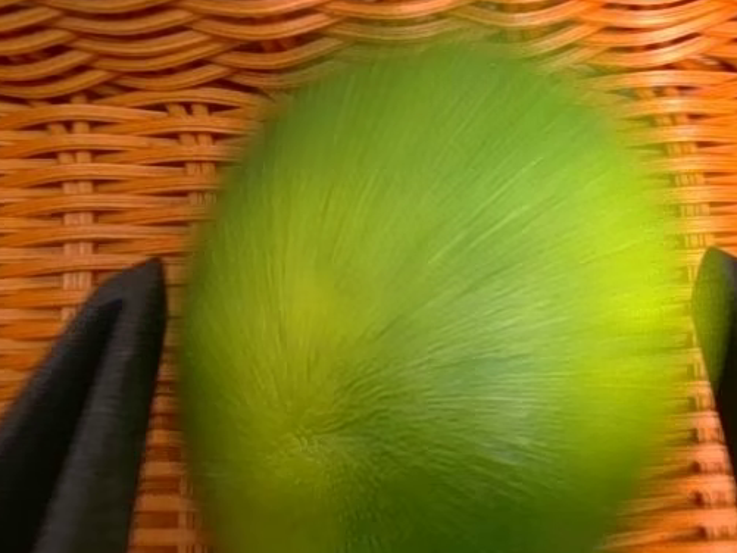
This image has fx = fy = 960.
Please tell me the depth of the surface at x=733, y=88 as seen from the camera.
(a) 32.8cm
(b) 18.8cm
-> b
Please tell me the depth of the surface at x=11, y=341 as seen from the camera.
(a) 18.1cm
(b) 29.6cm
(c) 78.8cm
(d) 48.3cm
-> a
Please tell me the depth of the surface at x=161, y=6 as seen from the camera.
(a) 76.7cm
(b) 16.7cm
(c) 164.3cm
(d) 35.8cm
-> b
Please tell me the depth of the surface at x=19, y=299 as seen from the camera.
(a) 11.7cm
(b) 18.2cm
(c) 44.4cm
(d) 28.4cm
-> b
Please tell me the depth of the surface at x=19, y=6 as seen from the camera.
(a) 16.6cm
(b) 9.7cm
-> a
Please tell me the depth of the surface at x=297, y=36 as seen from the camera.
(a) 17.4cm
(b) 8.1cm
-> a
